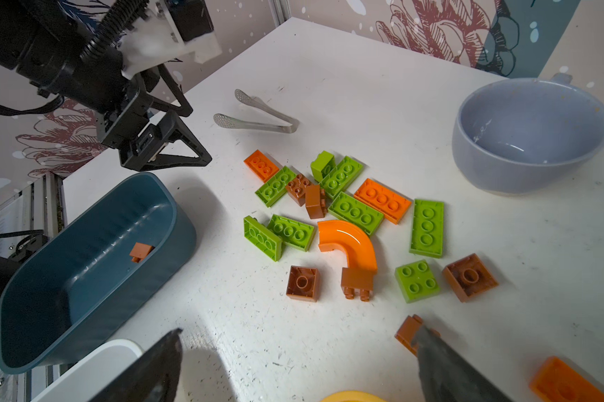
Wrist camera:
[request] Where would the grey cup land, bottom or top, once the image is given a quarter-turn counterclockwise? Return JSON.
[reply] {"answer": "top"}
[request] If the photo were rotated 180 degrees, would the curved orange arch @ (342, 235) be to the right or left of the stray brown block @ (470, 279)? Return JSON.
[reply] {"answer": "right"}
[request] If this photo were rotated 90 degrees clockwise, would the stray brown block @ (470, 279) be below or above the curved orange arch? Return JSON.
[reply] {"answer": "below"}
[request] Which border of the image, left or right, is nearer to the grey cup? Return JSON.
[reply] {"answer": "right"}
[request] Going from the top of the image toward the bottom, which do you get to later: the grey cup or the stray brown block @ (470, 279)? Return JSON.
[reply] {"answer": "the stray brown block"}
